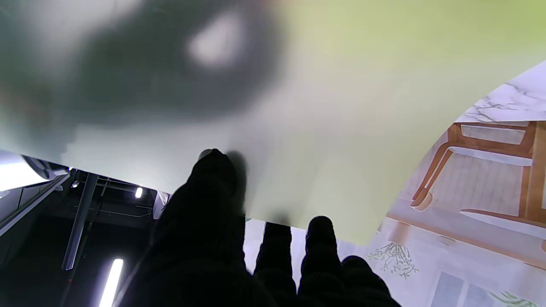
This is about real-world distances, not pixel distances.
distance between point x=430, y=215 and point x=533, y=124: 0.24m
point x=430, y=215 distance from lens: 0.49m
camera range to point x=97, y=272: 3.70m
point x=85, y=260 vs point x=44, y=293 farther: point x=85, y=260
